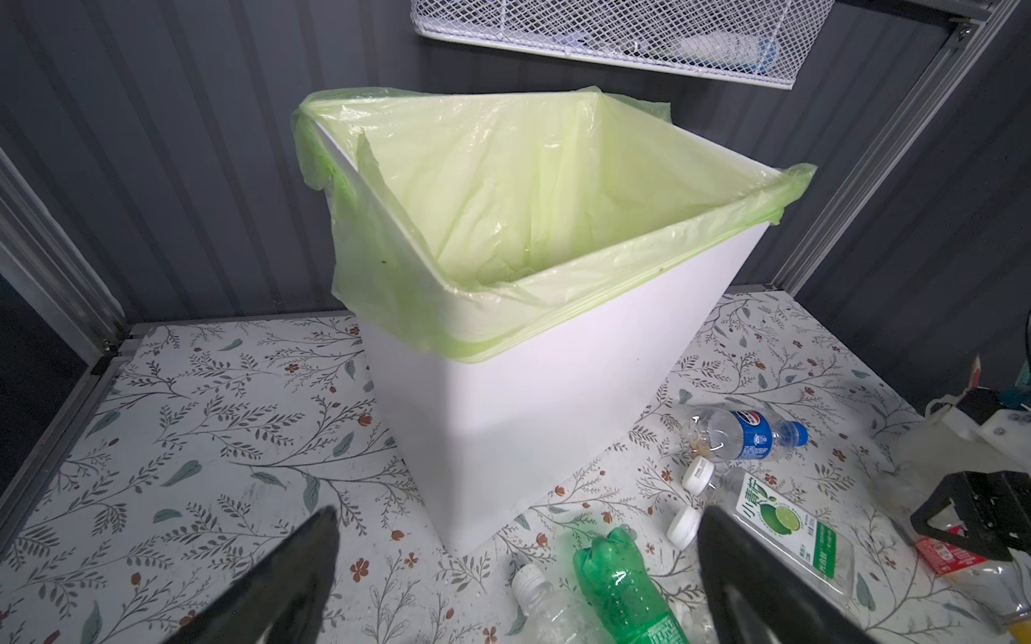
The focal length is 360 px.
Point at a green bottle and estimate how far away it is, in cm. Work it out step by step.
Pixel: (617, 586)
Endpoints: (598, 613), (653, 584)
Size in pixels = sqrt((653 - 598)^2 + (613 - 584)^2) = 62 px
True size: about 5.2 cm
Distance = focal length * true size / size in pixels = 360 * 5.2 / 62 = 30.2 cm
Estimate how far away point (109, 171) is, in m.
0.393
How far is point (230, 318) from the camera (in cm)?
53.4
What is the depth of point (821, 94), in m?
0.539
